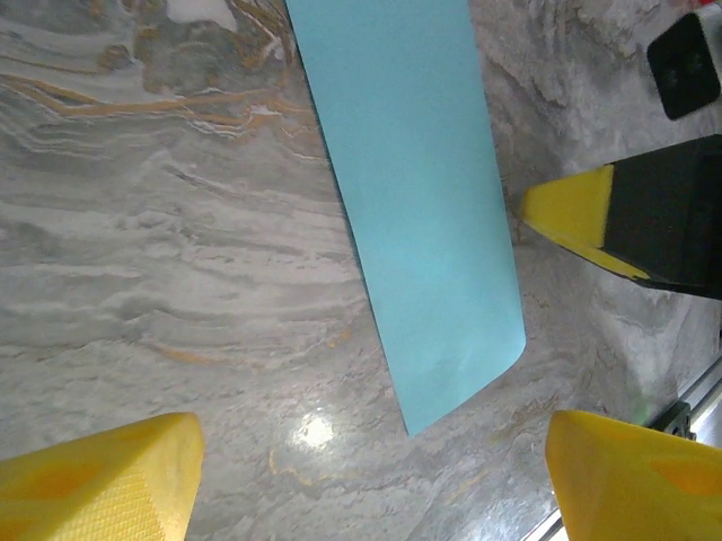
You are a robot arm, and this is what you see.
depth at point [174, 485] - 3 in
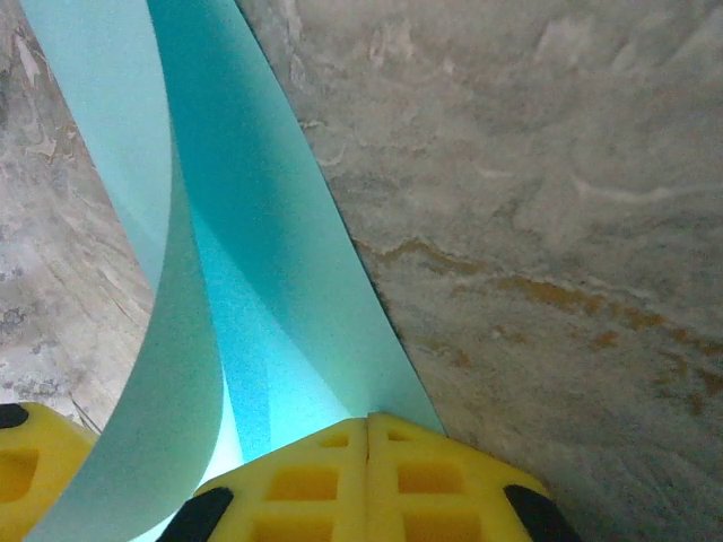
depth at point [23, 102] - 8 in
